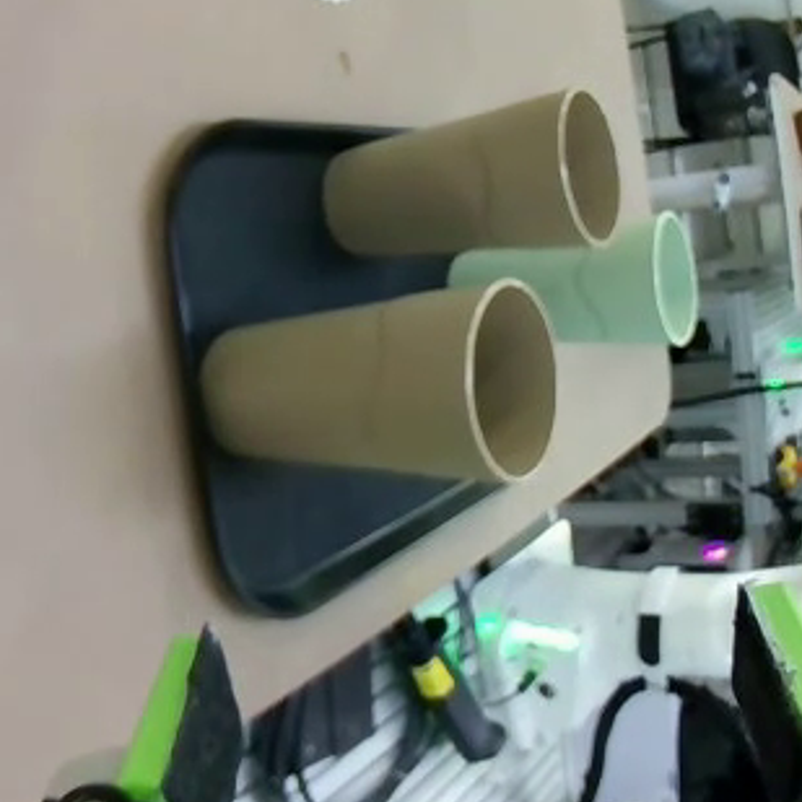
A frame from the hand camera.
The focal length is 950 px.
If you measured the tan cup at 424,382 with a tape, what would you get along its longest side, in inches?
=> 6.5 inches
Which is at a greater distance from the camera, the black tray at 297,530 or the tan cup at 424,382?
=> the black tray
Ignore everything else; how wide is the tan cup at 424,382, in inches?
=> 2.7 inches
